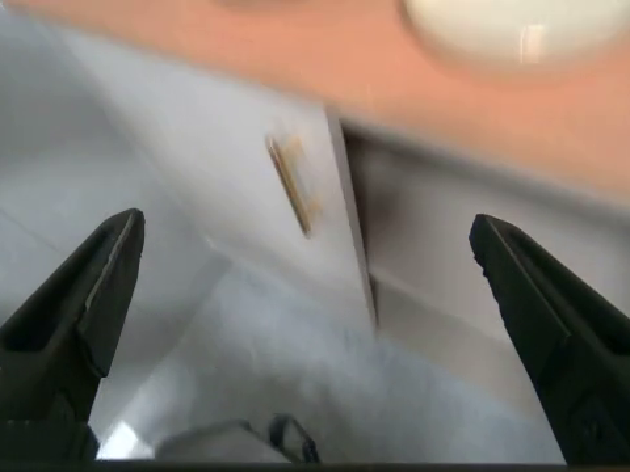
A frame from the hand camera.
Query: Estimate how far from the lens pixel (163, 160) is. Give it in millimeters. Just the number.
Result: 685
Query: What's the depth to pixel (421, 117), in millimeters? Just the number.
Result: 257
Query: Pixel (171, 341): less than 400 mm from camera?
Result: Nope.
Query: I want to know how far pixel (421, 117) is from pixel (171, 341). Give it in millimeters. Just the number.
Result: 950
Query: How far apart are pixel (536, 148) and pixel (75, 78) in real space, point to point, in millimeters? Just the number.
Result: 621
Query: Pixel (75, 78) — depth, in millimeters? Just the number.
Result: 599
